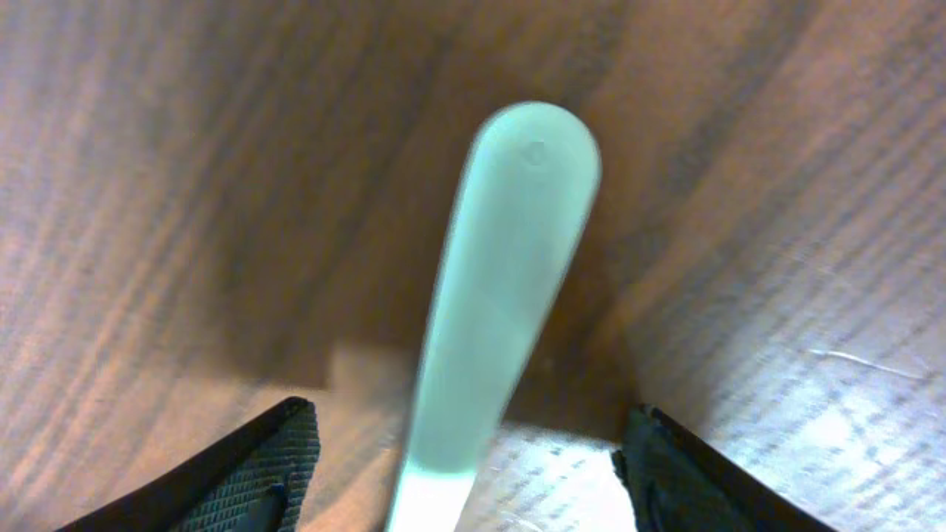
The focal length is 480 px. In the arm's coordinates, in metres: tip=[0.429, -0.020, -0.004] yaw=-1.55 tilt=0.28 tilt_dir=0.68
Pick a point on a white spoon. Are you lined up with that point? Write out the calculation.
White spoon: pixel (534, 161)
Spot straight below the gripper: (474, 417)
Gap right in the image ≈ 0.011 m
Gap up in the image ≈ 0.054 m
Image right, in the arm's axes = (cos(yaw), sin(yaw)) = (cos(-1.55), sin(-1.55)) = (0.021, -1.000)
Image up, in the arm's axes = (-sin(yaw), cos(yaw)) = (1.000, 0.021)
Move = gap right × image right + gap up × image up = 0.011 × (0.021, -1.000) + 0.054 × (1.000, 0.021) = (0.054, -0.010) m
New position = tip + move = (0.429, -0.020) + (0.054, -0.010) = (0.483, -0.030) m
Distance to move = √(0.054² + (-0.010)²) = 0.055 m
Lined up (within 0.02 m)? 0.055 ≥ 0.02, so no
